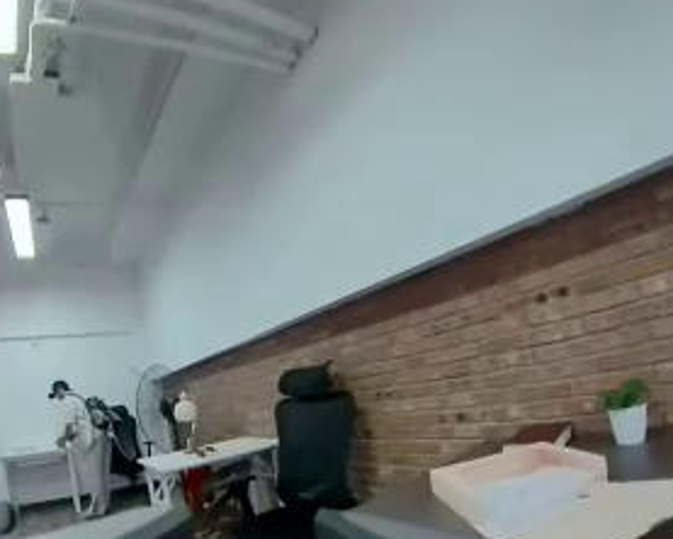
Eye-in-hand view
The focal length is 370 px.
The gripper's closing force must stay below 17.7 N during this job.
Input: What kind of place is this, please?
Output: An indoor office or workspace
Input: Any idea how far the spot at x=156, y=314 is from the spot at x=579, y=508 (m)? A rough figure will do.
Output: 4.2 m
Input: What's the z-distance of the spot at x=156, y=314 from the camera (m)? A rough figure will do.
Output: 3.9 m
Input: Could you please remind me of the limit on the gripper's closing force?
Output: Below 17.7 N
Input: Estimate how far from the lens the spot at x=579, y=508 is. Measure in m. A rough figure will do.
Output: 0.6 m
Input: Range to the spot at x=139, y=321 (m)? A rough figure will do.
Output: 4.3 m
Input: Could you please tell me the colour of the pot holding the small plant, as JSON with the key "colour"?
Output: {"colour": "white"}
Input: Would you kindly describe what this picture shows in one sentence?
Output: A tilted view of a room with a part-brick wall, a black high-backed chair, desks, a shallow open box and a small potted plant, with a person in a cap standing in the background.
